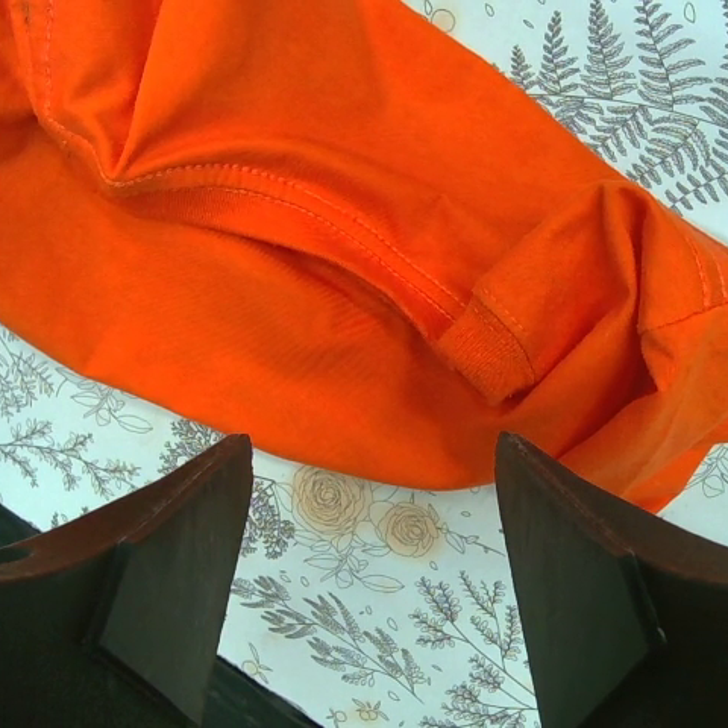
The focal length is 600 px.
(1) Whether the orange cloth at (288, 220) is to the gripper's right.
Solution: Nope.
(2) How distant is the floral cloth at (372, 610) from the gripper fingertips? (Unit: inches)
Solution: About 6.7 in.
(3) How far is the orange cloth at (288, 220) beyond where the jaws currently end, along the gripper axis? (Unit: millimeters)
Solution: About 116 mm.
